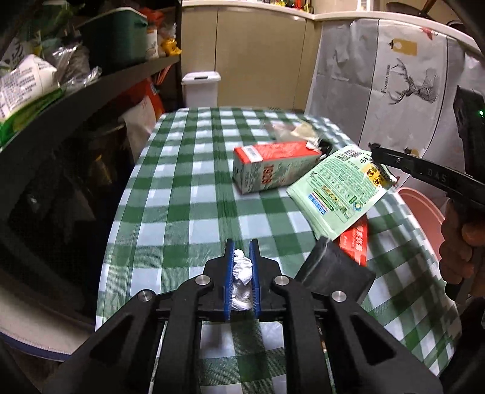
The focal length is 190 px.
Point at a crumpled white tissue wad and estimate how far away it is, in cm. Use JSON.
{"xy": [242, 282], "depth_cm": 9.4}
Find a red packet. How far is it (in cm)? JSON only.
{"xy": [355, 242], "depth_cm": 16.5}
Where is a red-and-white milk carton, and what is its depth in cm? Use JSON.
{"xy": [273, 167], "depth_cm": 22.6}
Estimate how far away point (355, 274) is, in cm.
13.3
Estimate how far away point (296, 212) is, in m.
0.224
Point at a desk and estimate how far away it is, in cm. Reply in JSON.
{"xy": [182, 188], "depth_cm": 23.9}
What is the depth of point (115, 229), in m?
0.180
